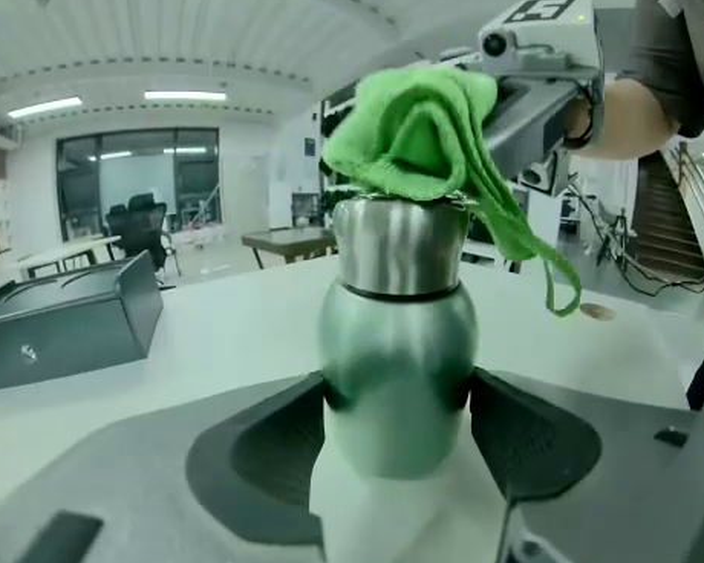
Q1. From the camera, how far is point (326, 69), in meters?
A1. 2.716

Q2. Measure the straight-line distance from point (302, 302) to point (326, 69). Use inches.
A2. 157.8

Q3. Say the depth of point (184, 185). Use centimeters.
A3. 403.0

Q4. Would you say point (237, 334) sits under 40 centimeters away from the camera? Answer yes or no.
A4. Yes

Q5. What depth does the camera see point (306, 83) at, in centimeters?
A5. 311.1

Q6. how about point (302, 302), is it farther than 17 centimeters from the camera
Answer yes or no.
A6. Yes

